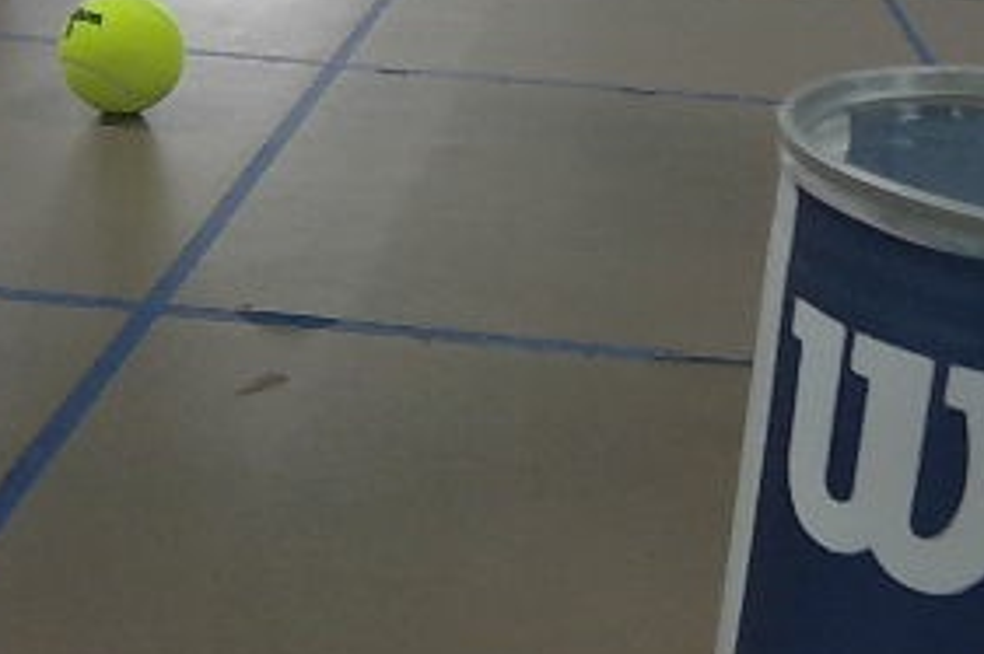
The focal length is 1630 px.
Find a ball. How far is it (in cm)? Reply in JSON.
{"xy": [120, 50], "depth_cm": 79.6}
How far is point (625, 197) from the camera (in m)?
0.751
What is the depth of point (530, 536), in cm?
47.9
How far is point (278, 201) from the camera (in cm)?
72.0
